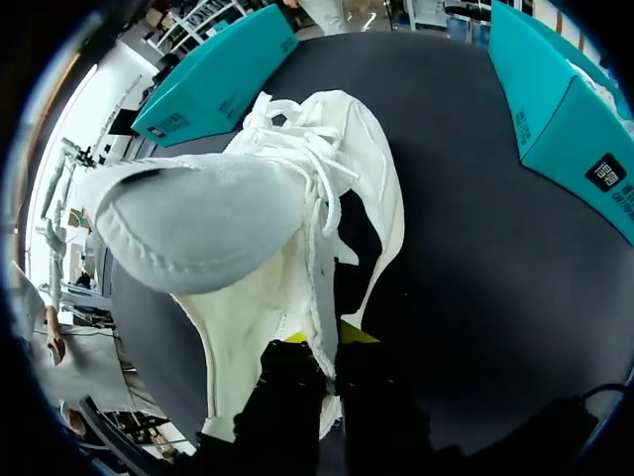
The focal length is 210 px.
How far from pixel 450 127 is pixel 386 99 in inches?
3.47

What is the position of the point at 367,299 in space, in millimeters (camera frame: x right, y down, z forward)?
(30, 48, 173)

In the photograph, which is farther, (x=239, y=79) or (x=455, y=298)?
(x=239, y=79)

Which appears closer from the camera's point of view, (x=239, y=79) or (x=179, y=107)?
(x=179, y=107)

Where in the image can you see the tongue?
(199, 214)

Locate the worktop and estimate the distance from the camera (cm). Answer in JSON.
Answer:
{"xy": [475, 228], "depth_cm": 15.8}

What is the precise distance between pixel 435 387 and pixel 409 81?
0.36 meters

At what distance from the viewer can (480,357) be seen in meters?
0.13

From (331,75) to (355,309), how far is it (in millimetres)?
335

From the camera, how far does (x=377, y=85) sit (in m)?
0.22

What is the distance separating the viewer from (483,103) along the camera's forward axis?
0.17 m

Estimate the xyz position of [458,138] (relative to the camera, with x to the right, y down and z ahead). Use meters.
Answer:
(0.138, -0.116, 0.177)

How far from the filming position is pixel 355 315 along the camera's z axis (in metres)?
0.17

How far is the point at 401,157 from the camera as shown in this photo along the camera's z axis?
0.19 metres

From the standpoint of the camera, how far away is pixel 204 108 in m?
0.23

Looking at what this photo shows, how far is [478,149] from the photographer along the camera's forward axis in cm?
16.7

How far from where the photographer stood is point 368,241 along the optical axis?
0.18 m

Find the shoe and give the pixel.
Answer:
(259,268)

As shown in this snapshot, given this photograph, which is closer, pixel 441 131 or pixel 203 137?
pixel 441 131

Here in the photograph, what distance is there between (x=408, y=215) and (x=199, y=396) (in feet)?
1.29
